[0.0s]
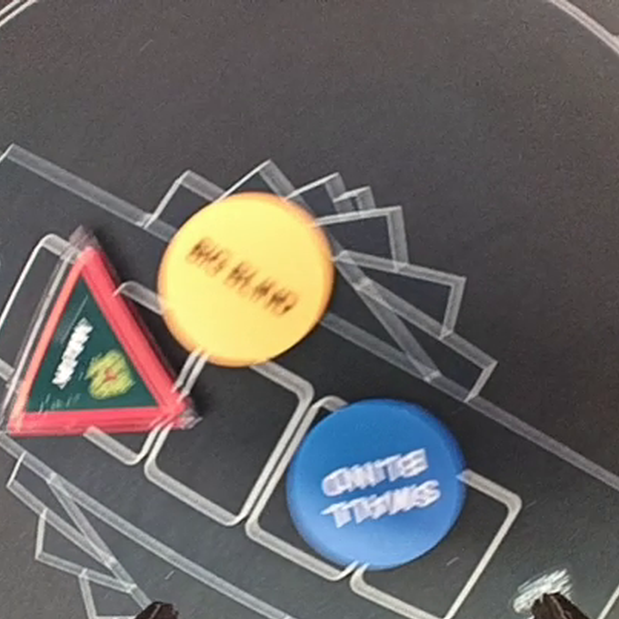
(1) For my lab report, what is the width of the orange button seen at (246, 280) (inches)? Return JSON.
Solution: {"estimate_in": 2.1}
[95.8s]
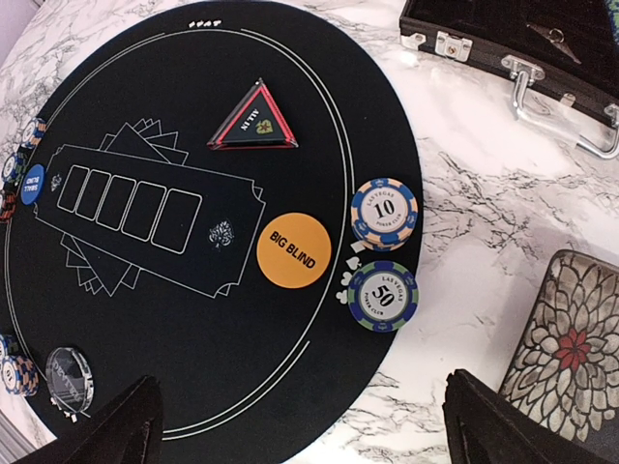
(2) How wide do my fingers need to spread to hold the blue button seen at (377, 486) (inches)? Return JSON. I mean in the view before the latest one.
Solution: {"estimate_in": 2.0}
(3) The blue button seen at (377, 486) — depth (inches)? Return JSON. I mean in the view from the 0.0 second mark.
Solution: {"estimate_in": 5.8}
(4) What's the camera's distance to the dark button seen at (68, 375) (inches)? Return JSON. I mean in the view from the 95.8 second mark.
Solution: {"estimate_in": 8.8}
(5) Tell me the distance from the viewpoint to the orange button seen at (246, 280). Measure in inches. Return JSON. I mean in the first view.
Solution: {"estimate_in": 5.9}
